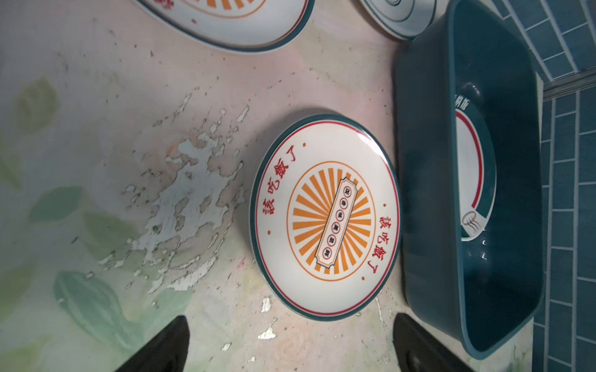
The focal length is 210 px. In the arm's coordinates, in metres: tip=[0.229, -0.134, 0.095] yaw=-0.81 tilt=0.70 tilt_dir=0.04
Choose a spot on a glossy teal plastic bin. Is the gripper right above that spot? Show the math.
Glossy teal plastic bin: at (475, 287)
Spot straight below the gripper: (235, 274)
Gap right in the picture ≈ 0.379 m
Gap up in the picture ≈ -0.066 m
Picture right, in the arm's axes = (cos(yaw), sin(yaw)) = (cos(-0.81), sin(-0.81)) = (0.689, -0.724)
Picture up, in the arm's axes = (-sin(yaw), cos(yaw)) = (0.724, 0.689)
Move = gap right × picture right + gap up × picture up = 0.379 × (0.689, -0.724) + (-0.066) × (0.724, 0.689) = (0.213, -0.320) m
Goal = tip + move = (0.229, -0.134) + (0.213, -0.320) = (0.442, -0.454) m
Length of the move = √(0.213² + (-0.320)²) = 0.384 m
Lined up (within 0.02 m)? 0.384 ≥ 0.02, so no
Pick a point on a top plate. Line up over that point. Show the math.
Top plate: at (326, 220)
Spot straight below the gripper: (235, 274)
Gap right in the picture ≈ 0.090 m
Gap up in the picture ≈ 0.038 m
Picture right, in the arm's axes = (cos(yaw), sin(yaw)) = (cos(-0.81), sin(-0.81)) = (0.689, -0.724)
Picture up, in the arm's axes = (-sin(yaw), cos(yaw)) = (0.724, 0.689)
Move = gap right × picture right + gap up × picture up = 0.090 × (0.689, -0.724) + 0.038 × (0.724, 0.689) = (0.090, -0.039) m
Goal = tip + move = (0.229, -0.134) + (0.090, -0.039) = (0.319, -0.173) m
Length of the move = √(0.090² + (-0.039)²) = 0.098 m
Lined up already (within 0.02 m)? 0.098 ≥ 0.02, so no
